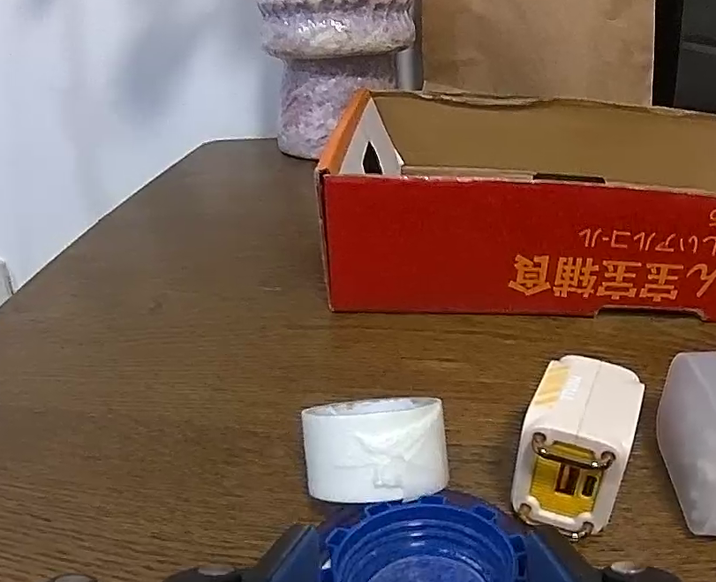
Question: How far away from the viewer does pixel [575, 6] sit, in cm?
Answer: I'd say 49.8 cm.

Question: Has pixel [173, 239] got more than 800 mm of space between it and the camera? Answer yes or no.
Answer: no

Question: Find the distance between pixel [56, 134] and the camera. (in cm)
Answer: I'd say 72.2 cm.

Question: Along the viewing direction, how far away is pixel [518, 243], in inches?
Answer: Looks like 11.5 in.

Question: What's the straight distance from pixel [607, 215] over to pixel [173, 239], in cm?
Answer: About 27.1 cm.

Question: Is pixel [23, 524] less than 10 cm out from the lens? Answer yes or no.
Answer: no

